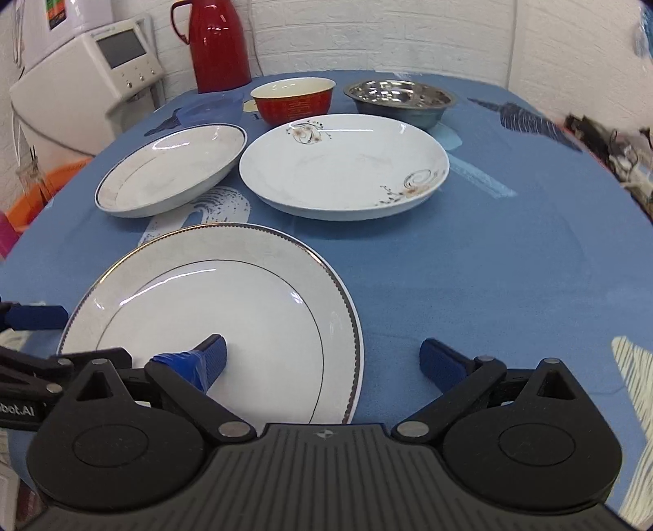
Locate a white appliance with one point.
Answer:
(89,82)

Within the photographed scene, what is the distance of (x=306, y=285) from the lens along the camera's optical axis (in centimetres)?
16.5

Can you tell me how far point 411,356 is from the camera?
0.154 metres

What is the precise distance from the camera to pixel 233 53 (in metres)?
0.555

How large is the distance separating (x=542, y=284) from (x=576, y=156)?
32.9 centimetres

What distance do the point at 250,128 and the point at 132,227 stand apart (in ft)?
0.727

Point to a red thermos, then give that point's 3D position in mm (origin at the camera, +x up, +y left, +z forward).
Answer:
[218, 44], at (505, 247, 527)

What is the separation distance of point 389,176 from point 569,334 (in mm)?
198

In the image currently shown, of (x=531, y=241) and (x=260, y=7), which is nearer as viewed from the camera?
(x=531, y=241)

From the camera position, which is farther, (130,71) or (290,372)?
(130,71)

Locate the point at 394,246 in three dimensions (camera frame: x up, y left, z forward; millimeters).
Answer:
(14, -48, 210)

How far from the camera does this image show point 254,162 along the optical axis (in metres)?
0.256

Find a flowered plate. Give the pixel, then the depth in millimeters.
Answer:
(347, 165), 283 millimeters

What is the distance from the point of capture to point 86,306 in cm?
15.1

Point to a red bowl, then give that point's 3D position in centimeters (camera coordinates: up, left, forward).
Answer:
(294,100), at (19.0, 3.6, 31.1)

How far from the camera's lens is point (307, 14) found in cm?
55.3

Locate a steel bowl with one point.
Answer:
(400, 100)

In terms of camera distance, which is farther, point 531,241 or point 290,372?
point 531,241

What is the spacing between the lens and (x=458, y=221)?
8.91 inches

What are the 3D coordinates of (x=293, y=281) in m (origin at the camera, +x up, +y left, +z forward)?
(-0.009, 0.018, 0.171)

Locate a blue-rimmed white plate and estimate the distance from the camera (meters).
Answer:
(171, 172), 0.300 meters

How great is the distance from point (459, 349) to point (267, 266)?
0.121 meters

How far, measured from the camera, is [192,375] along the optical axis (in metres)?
0.094
